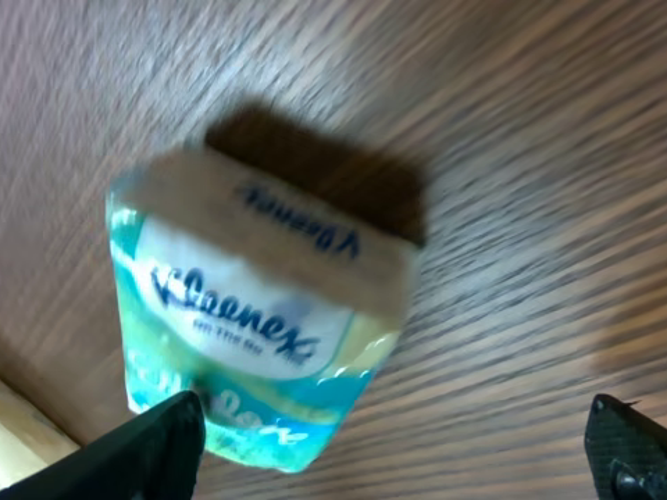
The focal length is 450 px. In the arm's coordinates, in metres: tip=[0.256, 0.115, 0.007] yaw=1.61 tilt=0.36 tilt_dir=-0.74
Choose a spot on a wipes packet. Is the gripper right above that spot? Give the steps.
Wipes packet: pixel (264, 284)
Where the gripper would land: (414, 346)
Gap right in the picture ≈ -0.017 m
Gap up in the picture ≈ 0.041 m
Picture right, in the arm's axes = (cos(yaw), sin(yaw)) = (cos(1.61), sin(1.61)) = (-0.039, 0.999)
Picture up, in the arm's axes = (-sin(yaw), cos(yaw)) = (-0.999, -0.039)
Move = gap right × picture right + gap up × picture up = -0.017 × (-0.039, 0.999) + 0.041 × (-0.999, -0.039) = (-0.040, -0.019) m
New position = tip + move = (0.256, 0.115) + (-0.040, -0.019) = (0.216, 0.096) m
Length of the move = √((-0.040)² + (-0.019)²) = 0.044 m
Lined up (within 0.02 m)? 0.044 ≥ 0.02, so no
